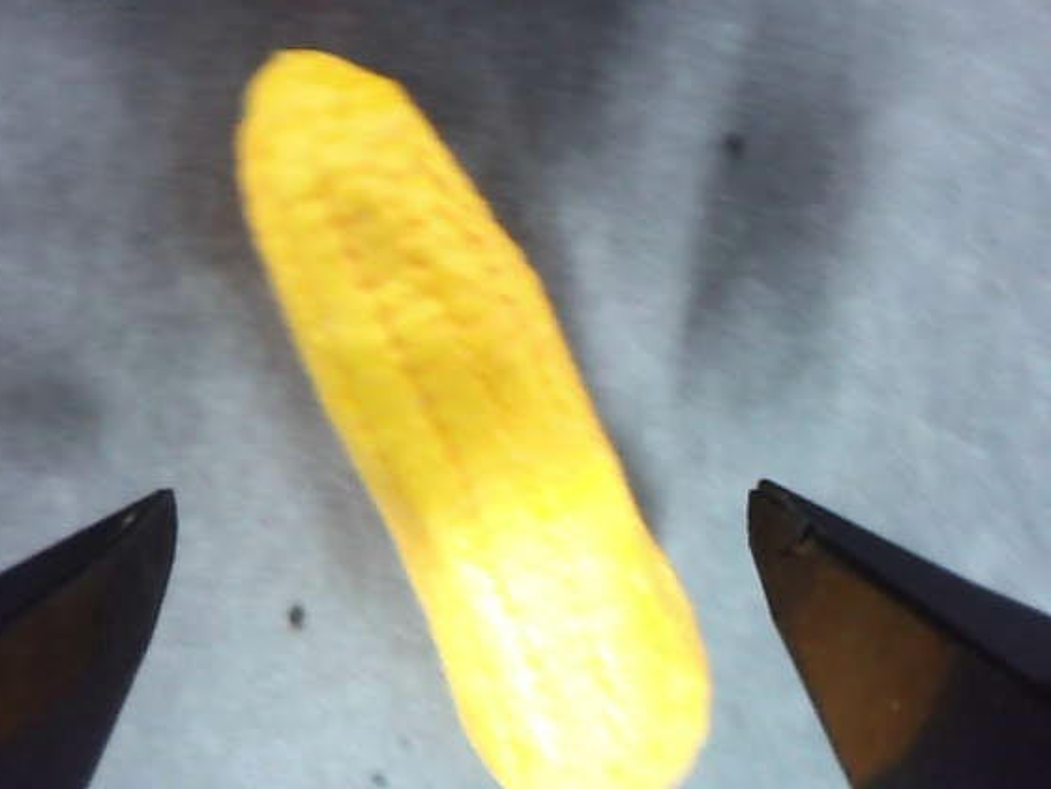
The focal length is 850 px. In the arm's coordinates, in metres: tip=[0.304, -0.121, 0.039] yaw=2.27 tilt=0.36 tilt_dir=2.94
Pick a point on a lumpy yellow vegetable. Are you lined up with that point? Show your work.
Lumpy yellow vegetable: at (471, 510)
Where the gripper would land: (464, 512)
Error right in the picture ≈ -0.001 m
Error up in the picture ≈ 0.003 m
Picture right, in the arm's axes = (cos(yaw), sin(yaw)) = (cos(2.27), sin(2.27)) = (-0.644, 0.765)
Picture up, in the arm's axes = (-sin(yaw), cos(yaw)) = (-0.765, -0.644)
Move = error right * picture right + error up * picture up = -0.001 * (-0.644, 0.765) + 0.003 * (-0.765, -0.644) = (-0.002, -0.003) m
New position = tip + move = (0.304, -0.121) + (-0.002, -0.003) = (0.302, -0.124) m
Distance to move = sqrt((-0.002)^2 + (-0.003)^2) = 0.004 m
Lined up (within 0.02 m)? 0.004 < 0.02, so yes
